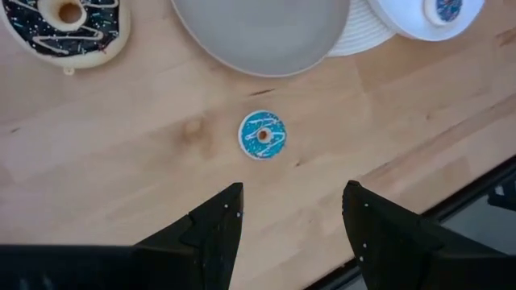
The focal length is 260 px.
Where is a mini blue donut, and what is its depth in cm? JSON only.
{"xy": [262, 132], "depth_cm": 26.1}
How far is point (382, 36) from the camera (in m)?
0.315
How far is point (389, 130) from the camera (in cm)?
33.0
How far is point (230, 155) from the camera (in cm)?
26.9
